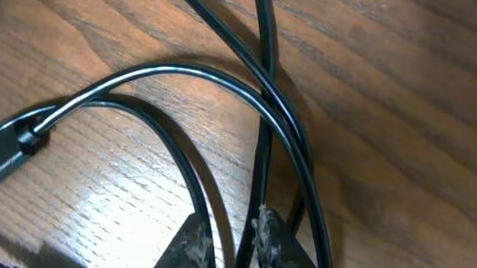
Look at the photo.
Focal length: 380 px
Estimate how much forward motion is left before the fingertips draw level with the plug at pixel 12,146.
0.048 m
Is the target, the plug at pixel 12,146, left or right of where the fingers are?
left
